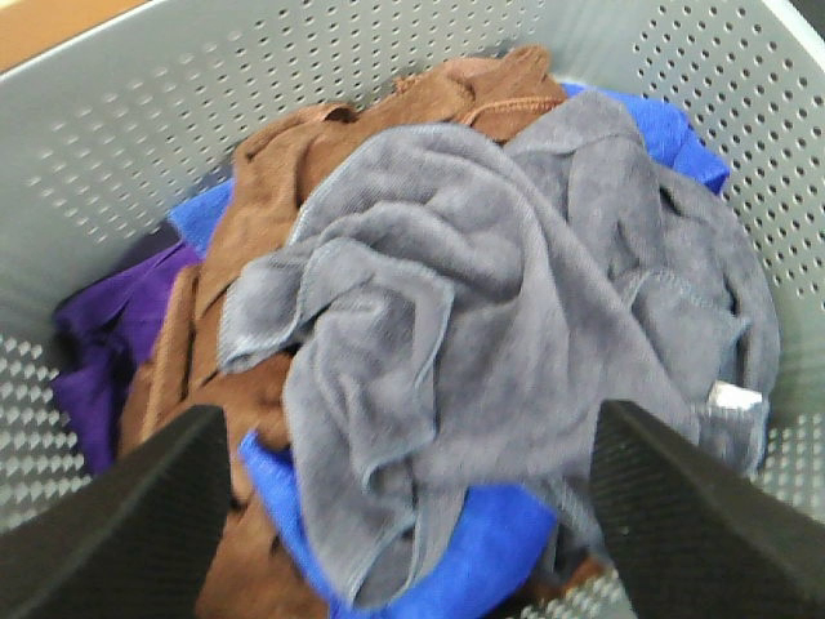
(1) If you faced the camera, which of your ears, right or left, would be nearer to the grey basket near column 124, row 121?
Solution: Right.
(2) A card covers exactly one half of the image, right or left. Which half must it be if the part of the grey basket near column 124, row 121 is showing?
Solution: Right.
